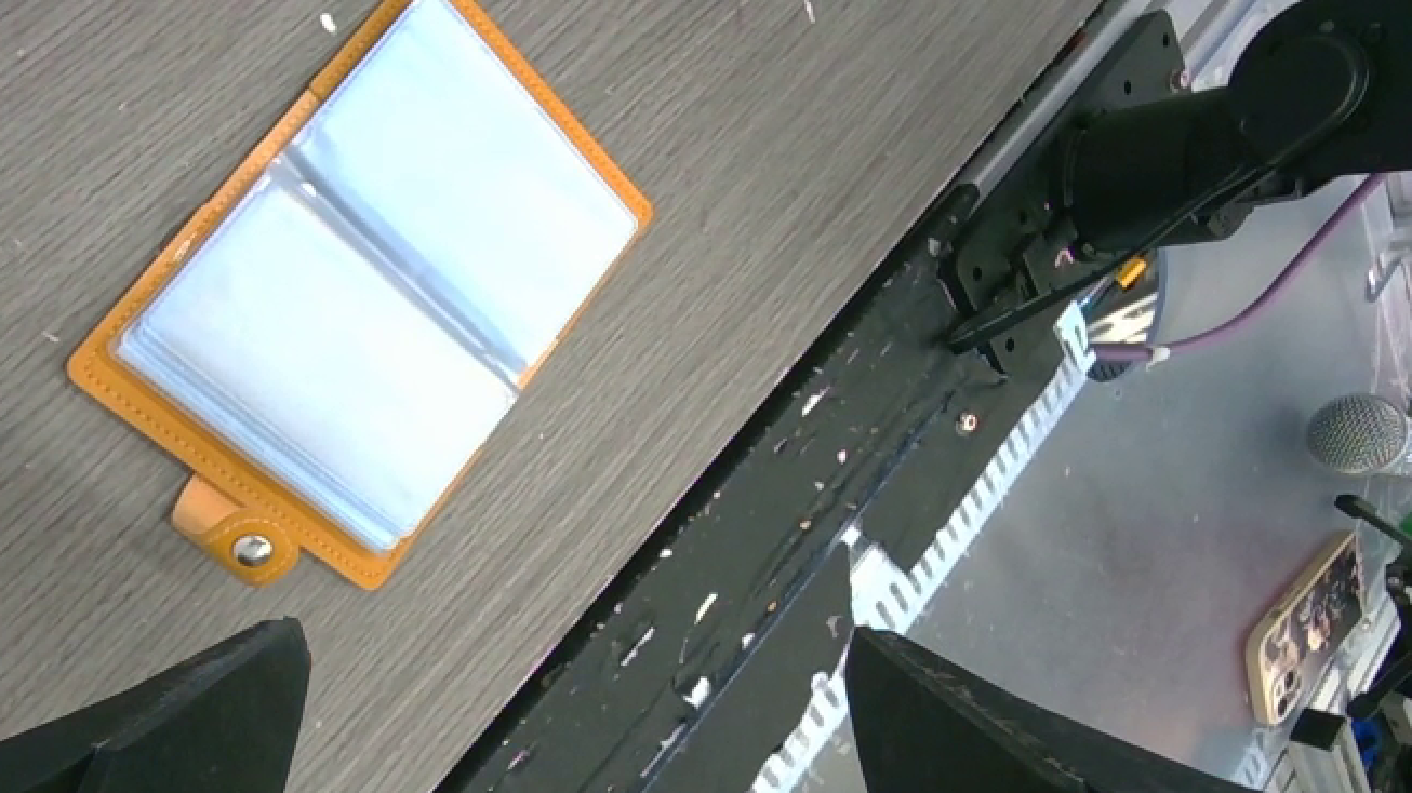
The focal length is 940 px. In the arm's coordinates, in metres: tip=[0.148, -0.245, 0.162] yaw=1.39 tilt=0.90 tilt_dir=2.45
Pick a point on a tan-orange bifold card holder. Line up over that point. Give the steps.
Tan-orange bifold card holder: pixel (236, 508)
Where the gripper would land: (316, 537)
Error right in the picture ~ -0.022 m
Error up in the picture ~ 0.009 m
Picture right, in the arm's axes = (cos(yaw), sin(yaw)) = (cos(1.39), sin(1.39)) = (0.180, 0.984)
Picture up, in the arm's axes = (-sin(yaw), cos(yaw)) = (-0.984, 0.180)
Move = error right * picture right + error up * picture up = -0.022 * (0.180, 0.984) + 0.009 * (-0.984, 0.180) = (-0.013, -0.020) m
Goal = tip + move = (0.148, -0.245) + (-0.013, -0.020) = (0.135, -0.265) m
Length of the move = sqrt((-0.013)**2 + (-0.020)**2) = 0.024 m
Lined up before moving (within 0.02 m)? 0.024 >= 0.02, so no
